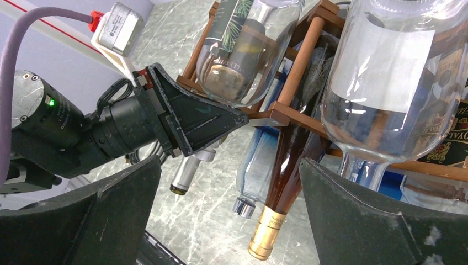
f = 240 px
> Which side of the frame should the arm head for if it wants to avoid the brown wooden wine rack at (320,19): right or left?
left
> Which side edge, left or right, would the brown wooden wine rack at (320,19) leave the frame through if it took the shortest horizontal path out?
right
> To crop the dark bottle at (301,144) out of the photo while keeping the silver cap at (244,206), which edge should you trim from: bottom or top?
top
> In a NumPy image array indexed as img[row, col] with row 0 at the top, is the row index of the dark bottle at (301,144) larger than that of the silver cap at (244,206)?
no
